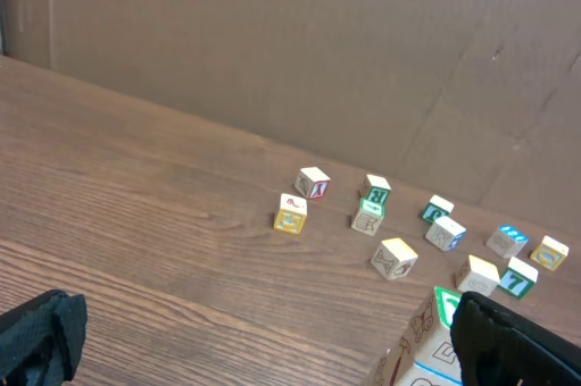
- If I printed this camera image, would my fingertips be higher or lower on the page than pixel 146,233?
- Lower.
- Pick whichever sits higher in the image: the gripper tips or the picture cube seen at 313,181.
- The picture cube seen at 313,181.
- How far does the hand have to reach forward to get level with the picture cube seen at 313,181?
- 356mm.
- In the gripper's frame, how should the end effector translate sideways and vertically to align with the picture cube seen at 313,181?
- 74mm to the right, then 135mm down.
